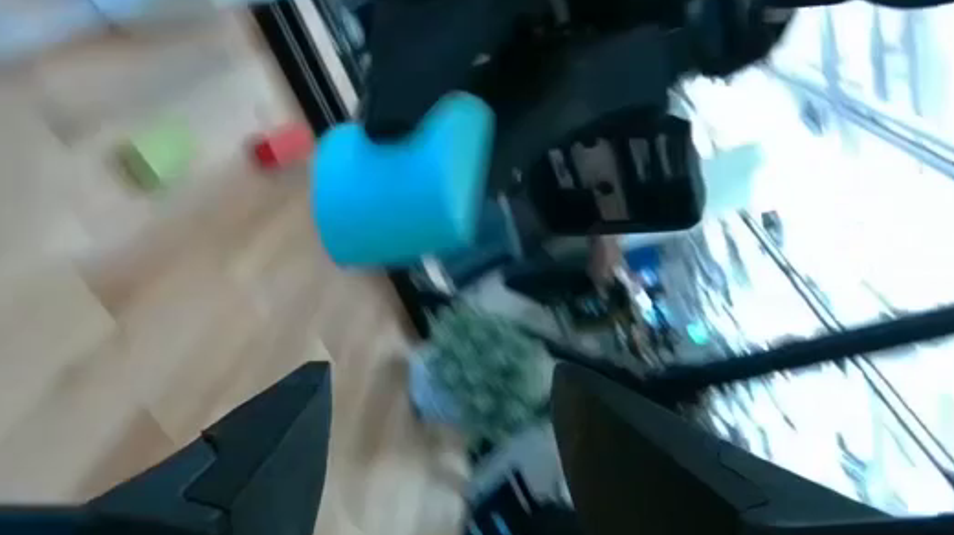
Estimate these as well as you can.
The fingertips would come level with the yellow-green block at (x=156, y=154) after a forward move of 292 mm.
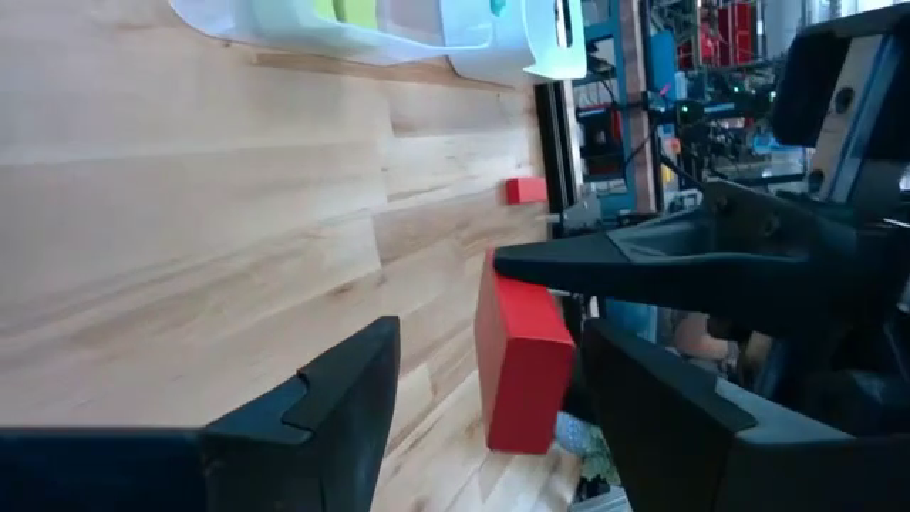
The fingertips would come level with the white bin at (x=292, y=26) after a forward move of 161 mm.
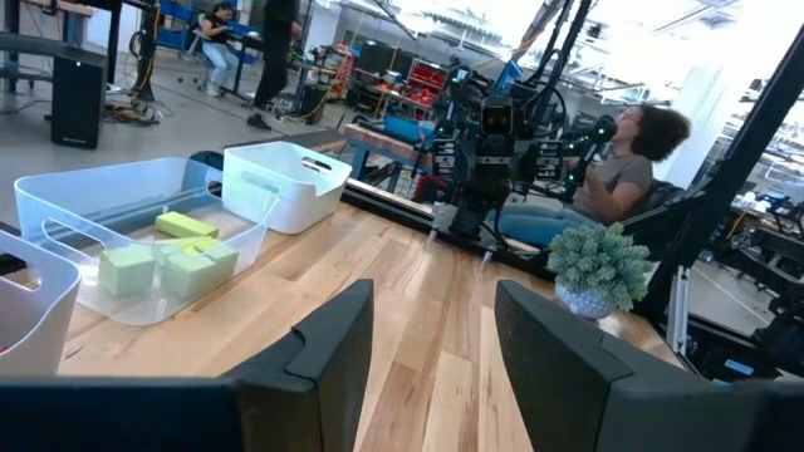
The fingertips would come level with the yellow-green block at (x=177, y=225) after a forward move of 327 mm.
